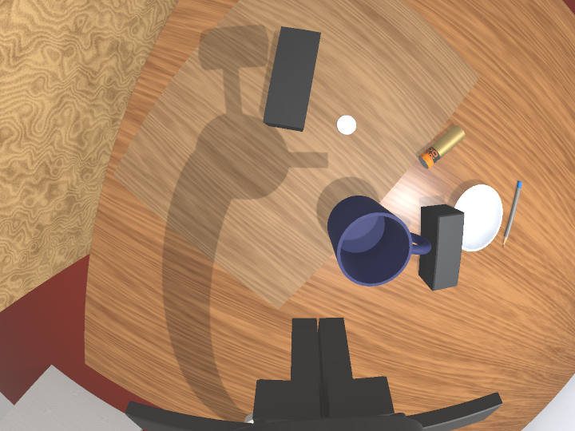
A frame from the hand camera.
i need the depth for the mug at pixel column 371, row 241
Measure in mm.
I'd say 313 mm.

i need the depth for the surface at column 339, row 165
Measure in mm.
I'd say 297 mm.

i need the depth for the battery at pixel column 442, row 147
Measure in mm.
I'd say 269 mm.

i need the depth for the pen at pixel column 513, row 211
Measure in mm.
I'd say 294 mm.

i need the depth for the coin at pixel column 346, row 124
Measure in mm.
I'd say 283 mm.

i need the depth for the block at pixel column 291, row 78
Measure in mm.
I'd say 226 mm.

